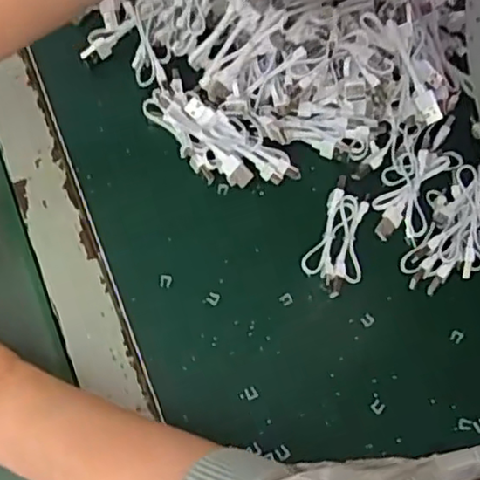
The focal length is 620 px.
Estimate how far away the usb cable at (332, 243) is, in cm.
43.6
